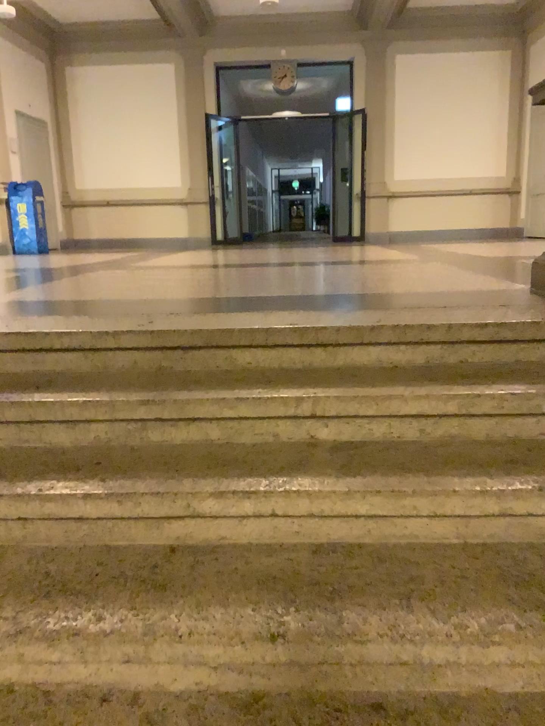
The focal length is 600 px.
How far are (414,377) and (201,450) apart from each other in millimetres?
731

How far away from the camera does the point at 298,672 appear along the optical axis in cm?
124

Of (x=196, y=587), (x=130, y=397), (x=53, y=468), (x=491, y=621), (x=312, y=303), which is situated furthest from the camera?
(x=312, y=303)

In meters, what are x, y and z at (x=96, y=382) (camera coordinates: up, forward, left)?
(-0.09, 2.05, 0.59)

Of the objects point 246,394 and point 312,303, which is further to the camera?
point 312,303

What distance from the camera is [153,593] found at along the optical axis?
1.35 meters

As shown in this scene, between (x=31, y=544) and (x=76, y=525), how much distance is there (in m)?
0.13

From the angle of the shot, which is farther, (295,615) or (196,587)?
(196,587)

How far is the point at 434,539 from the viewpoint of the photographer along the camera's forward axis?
1523mm

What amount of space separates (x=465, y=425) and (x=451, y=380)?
200mm

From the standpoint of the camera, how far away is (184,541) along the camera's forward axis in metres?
1.55

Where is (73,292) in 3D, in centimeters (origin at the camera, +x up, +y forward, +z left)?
(31, 298, 97)

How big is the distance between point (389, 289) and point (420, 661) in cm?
209

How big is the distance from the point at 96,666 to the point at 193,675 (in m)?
0.20

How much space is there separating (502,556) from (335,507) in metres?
0.41

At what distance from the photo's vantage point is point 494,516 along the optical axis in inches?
59.6

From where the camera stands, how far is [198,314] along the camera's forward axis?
227 centimetres

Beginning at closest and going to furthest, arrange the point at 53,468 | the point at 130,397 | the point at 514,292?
the point at 53,468 → the point at 130,397 → the point at 514,292

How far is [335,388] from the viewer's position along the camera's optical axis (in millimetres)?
1838

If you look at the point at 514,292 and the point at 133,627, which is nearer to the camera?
the point at 133,627

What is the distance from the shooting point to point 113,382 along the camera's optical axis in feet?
6.76

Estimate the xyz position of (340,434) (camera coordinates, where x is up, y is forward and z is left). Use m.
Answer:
(-0.24, 1.81, -0.21)

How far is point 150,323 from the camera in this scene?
86.6 inches
